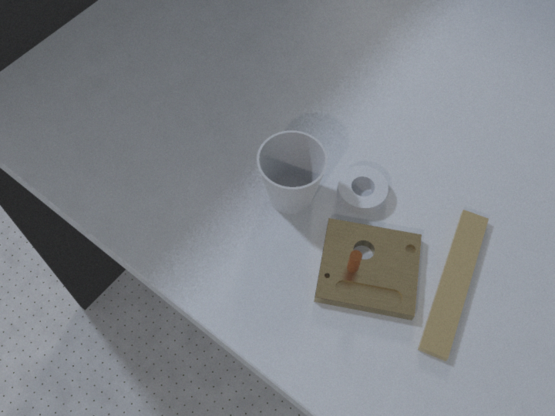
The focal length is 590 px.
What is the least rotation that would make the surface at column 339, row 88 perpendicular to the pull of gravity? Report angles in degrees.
0 degrees

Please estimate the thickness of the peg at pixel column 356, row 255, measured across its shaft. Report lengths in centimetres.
1.5 cm

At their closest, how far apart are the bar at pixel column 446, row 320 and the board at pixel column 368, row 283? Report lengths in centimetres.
1.7 cm

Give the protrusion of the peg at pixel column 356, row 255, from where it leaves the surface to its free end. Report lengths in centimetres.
3.5 cm

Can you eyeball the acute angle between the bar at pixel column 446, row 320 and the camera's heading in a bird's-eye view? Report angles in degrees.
22 degrees

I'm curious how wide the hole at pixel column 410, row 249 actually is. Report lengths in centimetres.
1.3 cm

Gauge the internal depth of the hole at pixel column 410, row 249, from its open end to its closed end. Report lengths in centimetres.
0.7 cm

